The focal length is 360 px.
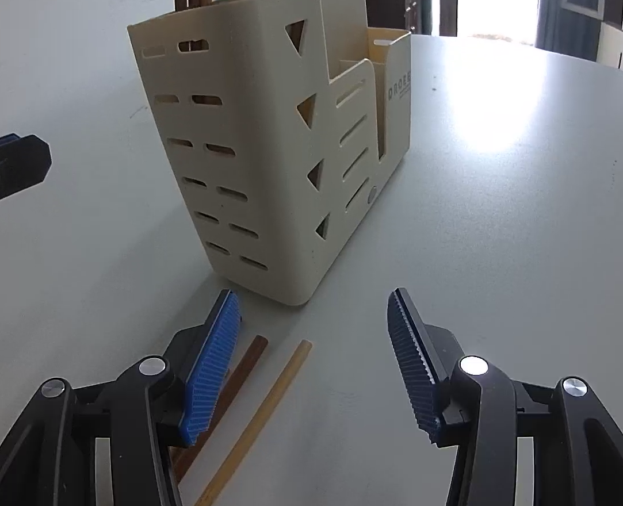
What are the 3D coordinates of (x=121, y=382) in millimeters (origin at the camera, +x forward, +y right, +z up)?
(72, -45, -32)

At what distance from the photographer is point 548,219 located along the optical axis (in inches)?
9.41

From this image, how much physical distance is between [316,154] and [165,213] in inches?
7.48

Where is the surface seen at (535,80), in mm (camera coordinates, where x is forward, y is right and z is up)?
(453, 377, 278)

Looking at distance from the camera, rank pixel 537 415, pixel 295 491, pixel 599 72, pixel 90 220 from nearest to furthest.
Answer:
pixel 537 415
pixel 295 491
pixel 90 220
pixel 599 72

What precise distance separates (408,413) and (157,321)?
0.534ft

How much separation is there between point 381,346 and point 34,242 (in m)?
0.35

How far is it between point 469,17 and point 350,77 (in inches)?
123.84

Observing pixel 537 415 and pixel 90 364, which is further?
pixel 90 364

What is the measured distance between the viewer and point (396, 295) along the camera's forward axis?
0.381 ft

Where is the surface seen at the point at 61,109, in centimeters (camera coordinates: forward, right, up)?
(59.5, -56.4, 30.0)

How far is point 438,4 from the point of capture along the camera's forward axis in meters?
2.28

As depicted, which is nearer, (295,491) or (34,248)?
(295,491)

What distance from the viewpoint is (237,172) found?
0.15 meters

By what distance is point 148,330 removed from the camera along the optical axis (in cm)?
21.2

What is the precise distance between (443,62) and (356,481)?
2.053 ft

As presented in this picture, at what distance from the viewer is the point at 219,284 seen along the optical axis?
0.774 ft

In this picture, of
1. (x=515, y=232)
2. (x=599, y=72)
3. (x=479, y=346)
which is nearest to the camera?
(x=479, y=346)

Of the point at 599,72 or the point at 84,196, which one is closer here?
the point at 84,196

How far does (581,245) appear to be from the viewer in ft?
0.70

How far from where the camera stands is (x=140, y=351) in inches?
7.88

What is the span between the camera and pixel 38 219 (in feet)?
1.06

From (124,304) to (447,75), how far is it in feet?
1.75
